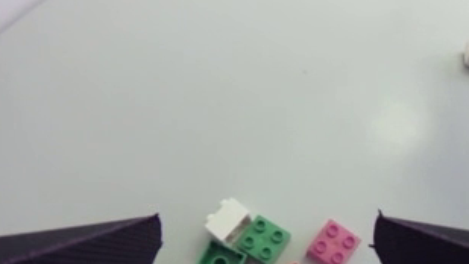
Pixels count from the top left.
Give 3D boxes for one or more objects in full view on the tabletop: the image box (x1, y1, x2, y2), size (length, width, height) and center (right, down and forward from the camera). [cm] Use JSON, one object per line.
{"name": "white toy brick", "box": [205, 197, 250, 246], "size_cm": [3.2, 2.5, 3.1], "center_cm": [-0.4, 7.5, 27.2]}

